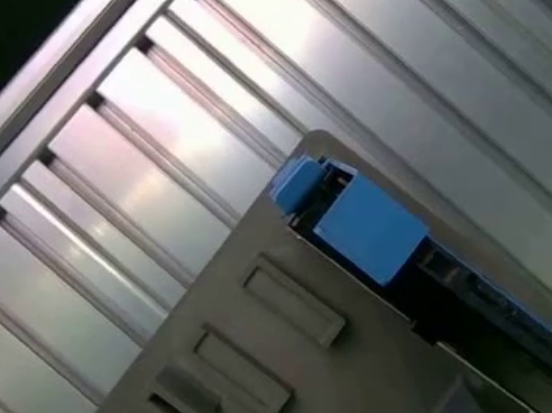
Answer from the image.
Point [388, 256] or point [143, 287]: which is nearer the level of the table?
Point [143, 287] is lower.
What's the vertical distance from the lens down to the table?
It's 0.331 m up.
